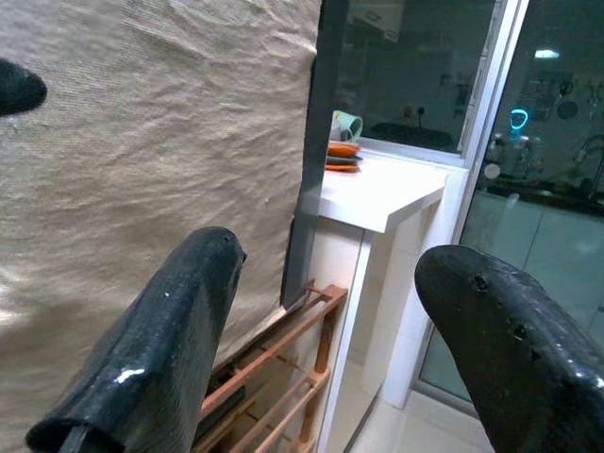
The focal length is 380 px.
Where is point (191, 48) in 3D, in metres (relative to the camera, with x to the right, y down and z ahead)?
(-0.079, -0.126, 0.275)

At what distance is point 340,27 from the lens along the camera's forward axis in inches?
17.65

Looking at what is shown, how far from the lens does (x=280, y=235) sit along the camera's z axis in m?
0.453

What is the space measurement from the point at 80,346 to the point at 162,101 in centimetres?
18.2

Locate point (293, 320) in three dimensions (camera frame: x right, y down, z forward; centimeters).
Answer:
(-0.8, 15.4, 58.1)

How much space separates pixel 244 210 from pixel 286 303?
0.194 metres

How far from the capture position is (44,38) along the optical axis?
8.03 inches

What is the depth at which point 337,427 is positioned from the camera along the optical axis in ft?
2.694

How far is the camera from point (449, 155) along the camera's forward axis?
0.964 meters

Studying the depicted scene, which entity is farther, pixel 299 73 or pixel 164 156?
pixel 299 73

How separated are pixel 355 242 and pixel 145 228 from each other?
16.89 inches

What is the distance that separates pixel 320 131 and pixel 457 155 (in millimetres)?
617

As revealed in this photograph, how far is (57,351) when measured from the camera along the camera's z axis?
0.253 m

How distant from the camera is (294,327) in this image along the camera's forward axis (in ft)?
1.885

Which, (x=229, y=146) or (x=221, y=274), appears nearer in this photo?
(x=221, y=274)

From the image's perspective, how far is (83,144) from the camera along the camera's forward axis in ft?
0.761

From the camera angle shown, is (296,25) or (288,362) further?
(288,362)
